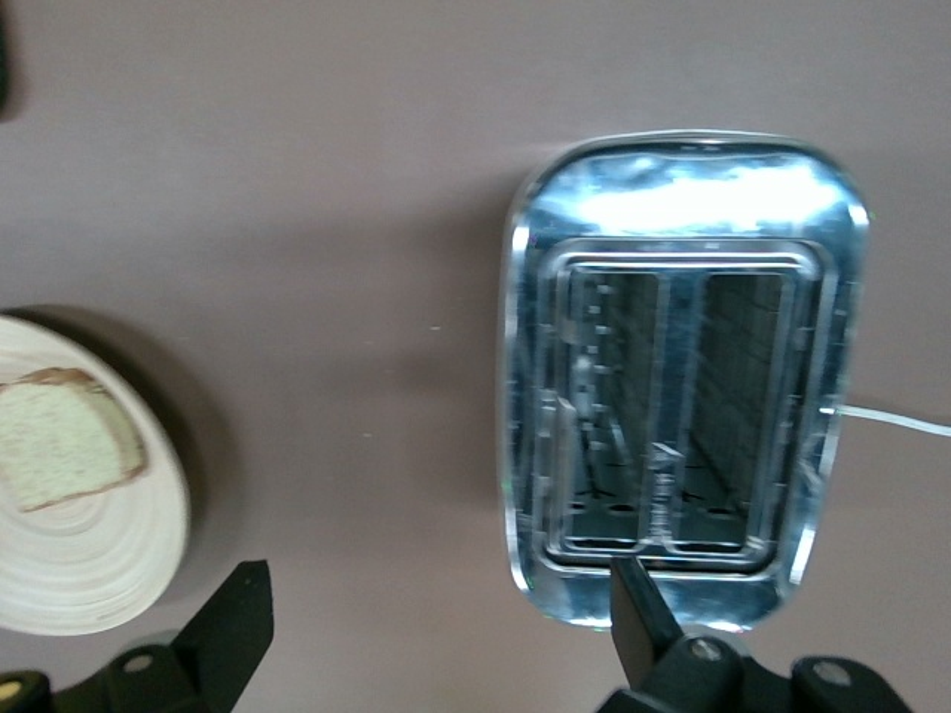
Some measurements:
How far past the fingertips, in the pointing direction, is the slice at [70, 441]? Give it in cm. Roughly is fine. 30
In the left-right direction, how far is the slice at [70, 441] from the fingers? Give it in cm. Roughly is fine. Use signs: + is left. +32
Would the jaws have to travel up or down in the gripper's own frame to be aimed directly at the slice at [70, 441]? down
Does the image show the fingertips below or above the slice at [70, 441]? below
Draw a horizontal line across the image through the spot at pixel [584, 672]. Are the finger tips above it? yes
